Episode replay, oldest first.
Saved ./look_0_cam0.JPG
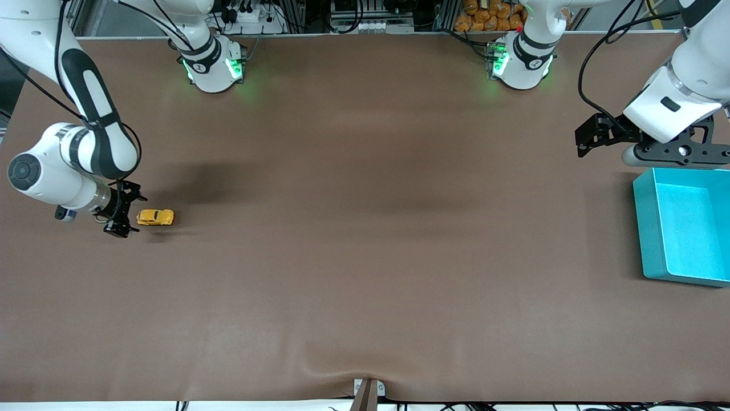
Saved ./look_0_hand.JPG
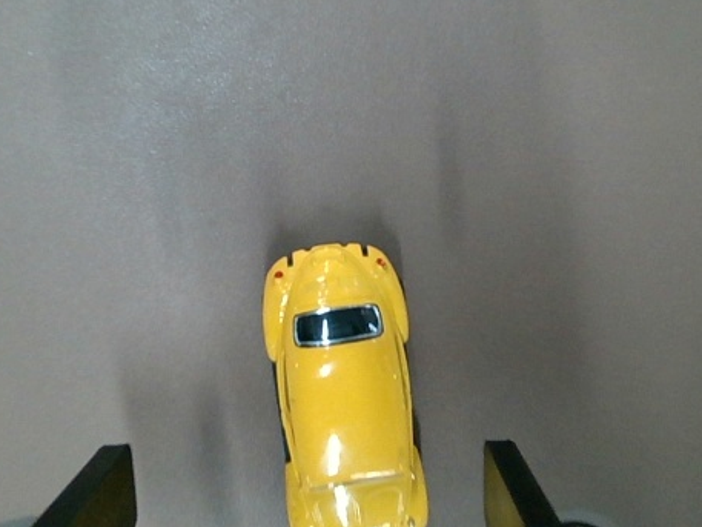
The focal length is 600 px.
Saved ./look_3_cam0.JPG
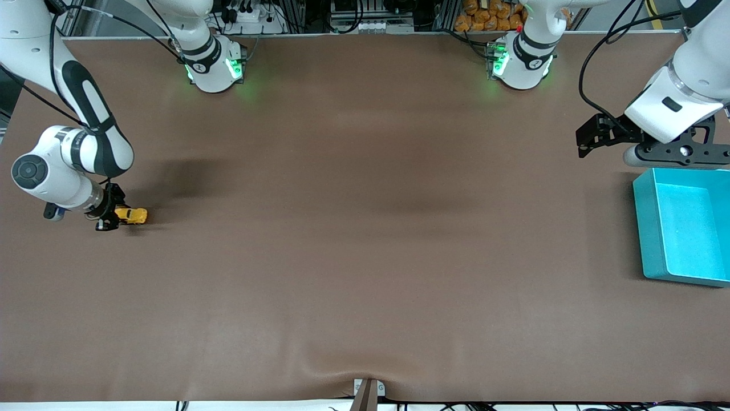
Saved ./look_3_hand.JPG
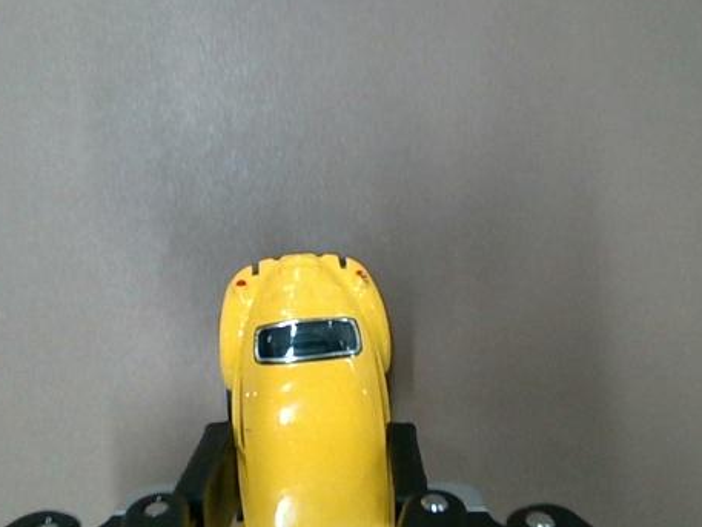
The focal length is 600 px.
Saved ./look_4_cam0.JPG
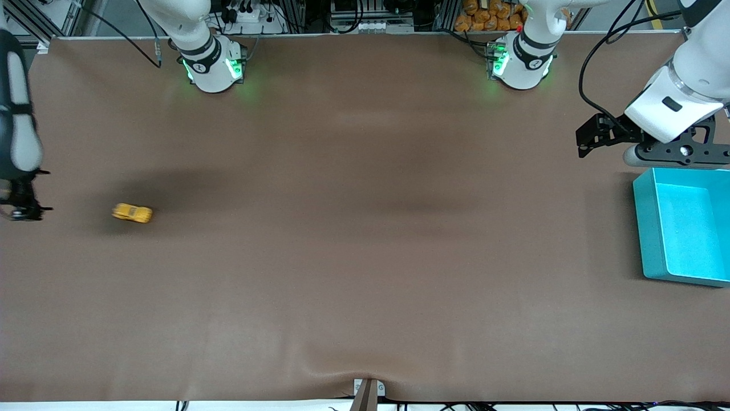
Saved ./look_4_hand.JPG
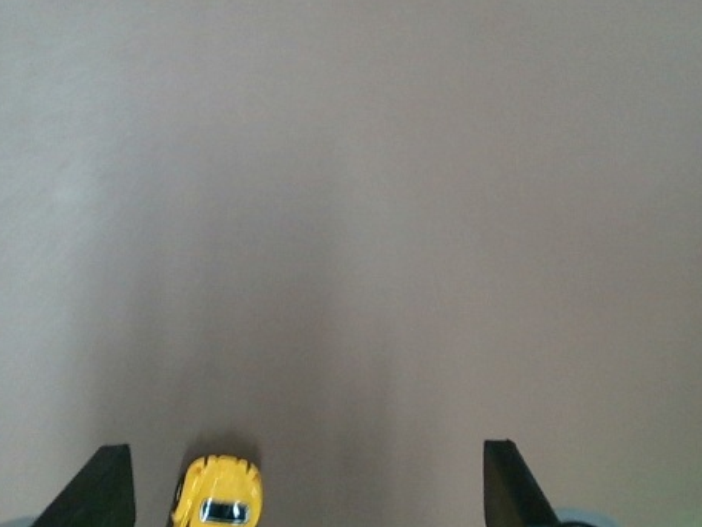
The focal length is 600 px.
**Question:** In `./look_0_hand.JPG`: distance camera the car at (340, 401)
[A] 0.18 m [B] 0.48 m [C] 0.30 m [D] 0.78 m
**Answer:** [A] 0.18 m

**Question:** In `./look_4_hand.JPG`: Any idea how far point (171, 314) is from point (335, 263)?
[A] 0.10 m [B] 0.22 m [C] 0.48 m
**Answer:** [A] 0.10 m

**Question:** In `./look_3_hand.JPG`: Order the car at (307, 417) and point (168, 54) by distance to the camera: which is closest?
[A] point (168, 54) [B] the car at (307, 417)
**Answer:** [B] the car at (307, 417)

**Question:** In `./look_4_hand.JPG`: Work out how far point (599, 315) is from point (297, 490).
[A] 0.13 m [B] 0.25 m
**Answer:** [B] 0.25 m

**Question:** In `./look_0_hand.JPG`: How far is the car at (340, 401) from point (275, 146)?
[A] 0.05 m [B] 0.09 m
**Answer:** [B] 0.09 m

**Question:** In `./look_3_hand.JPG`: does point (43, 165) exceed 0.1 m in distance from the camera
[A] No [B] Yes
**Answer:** [B] Yes

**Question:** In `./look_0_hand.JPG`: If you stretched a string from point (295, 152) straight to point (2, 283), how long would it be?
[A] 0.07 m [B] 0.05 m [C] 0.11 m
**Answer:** [C] 0.11 m

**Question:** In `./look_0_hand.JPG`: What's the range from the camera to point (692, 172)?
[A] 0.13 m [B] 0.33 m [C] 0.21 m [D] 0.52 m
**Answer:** [C] 0.21 m

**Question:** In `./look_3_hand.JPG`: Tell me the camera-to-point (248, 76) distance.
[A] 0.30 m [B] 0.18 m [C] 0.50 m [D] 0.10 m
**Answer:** [B] 0.18 m

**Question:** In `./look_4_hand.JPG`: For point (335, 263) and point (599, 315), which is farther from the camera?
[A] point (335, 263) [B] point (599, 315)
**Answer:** [B] point (599, 315)

